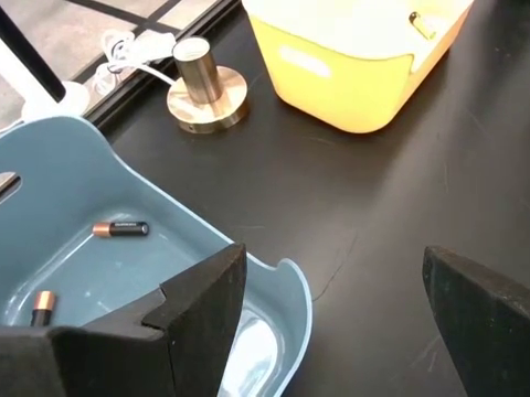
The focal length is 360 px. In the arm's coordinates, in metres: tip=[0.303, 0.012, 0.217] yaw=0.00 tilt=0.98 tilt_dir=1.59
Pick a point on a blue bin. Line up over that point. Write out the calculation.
Blue bin: pixel (28, 249)
Spot straight below the gripper: (323, 389)
Gap right in the image ≈ -0.274 m
Gap up in the image ≈ 0.112 m
Image right, in the arm's axes = (cos(yaw), sin(yaw)) = (cos(0.00), sin(0.00)) = (1.000, 0.000)
Image up, in the arm's axes = (-sin(yaw), cos(yaw)) = (0.000, 1.000)
Move = gap right * image right + gap up * image up = -0.274 * (1.000, 0.000) + 0.112 * (0.000, 1.000) = (-0.274, 0.112) m
New position = tip + move = (0.303, 0.012) + (-0.274, 0.112) = (0.029, 0.124) m
Length of the move = sqrt((-0.274)^2 + 0.112^2) = 0.296 m
Lined up to begin with (within 0.02 m)? 0.296 >= 0.02, so no
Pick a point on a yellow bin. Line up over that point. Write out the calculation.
Yellow bin: pixel (349, 55)
Spot straight below the gripper: (323, 389)
Gap right in the image ≈ 0.031 m
Gap up in the image ≈ 0.264 m
Image right, in the arm's axes = (cos(yaw), sin(yaw)) = (cos(0.00), sin(0.00)) = (1.000, 0.000)
Image up, in the arm's axes = (-sin(yaw), cos(yaw)) = (0.000, 1.000)
Move = gap right * image right + gap up * image up = 0.031 * (1.000, 0.000) + 0.264 * (0.000, 1.000) = (0.031, 0.264) m
New position = tip + move = (0.303, 0.012) + (0.031, 0.264) = (0.334, 0.276) m
Length of the move = sqrt(0.031^2 + 0.264^2) = 0.266 m
Lined up to begin with (within 0.02 m)? 0.266 >= 0.02, so no
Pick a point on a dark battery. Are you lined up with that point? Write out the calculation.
Dark battery: pixel (116, 229)
Spot straight below the gripper: (323, 389)
Gap right in the image ≈ -0.205 m
Gap up in the image ≈ 0.142 m
Image right, in the arm's axes = (cos(yaw), sin(yaw)) = (cos(0.00), sin(0.00)) = (1.000, 0.000)
Image up, in the arm's axes = (-sin(yaw), cos(yaw)) = (0.000, 1.000)
Move = gap right * image right + gap up * image up = -0.205 * (1.000, 0.000) + 0.142 * (0.000, 1.000) = (-0.205, 0.142) m
New position = tip + move = (0.303, 0.012) + (-0.205, 0.142) = (0.098, 0.154) m
Length of the move = sqrt((-0.205)^2 + 0.142^2) = 0.249 m
Lined up (within 0.02 m)? 0.249 >= 0.02, so no
